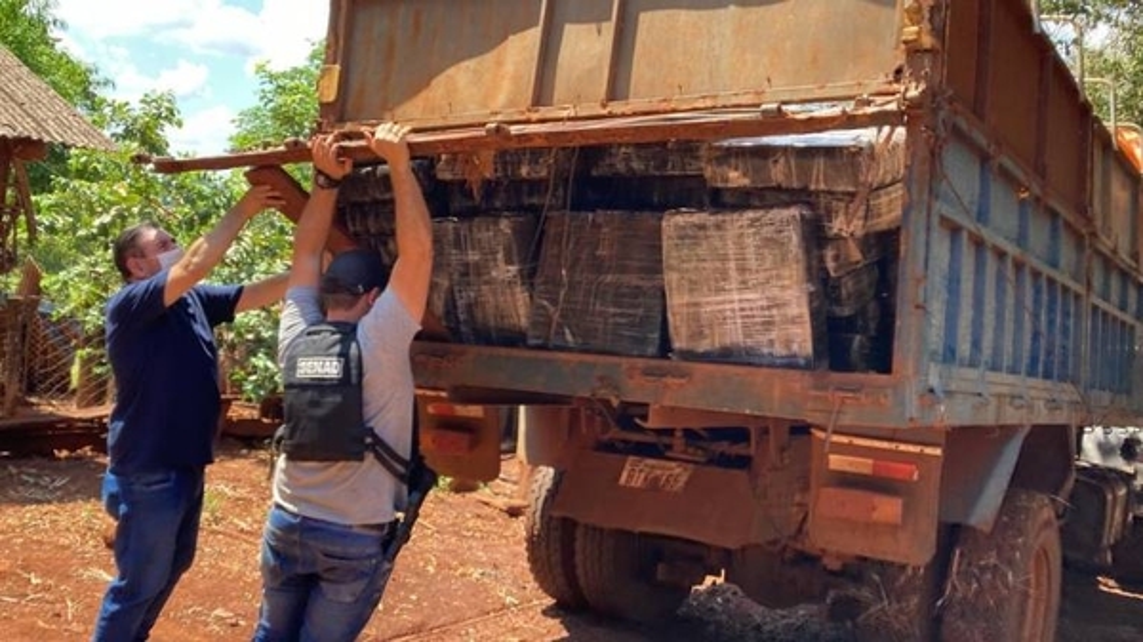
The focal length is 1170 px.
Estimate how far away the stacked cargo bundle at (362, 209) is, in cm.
448.8
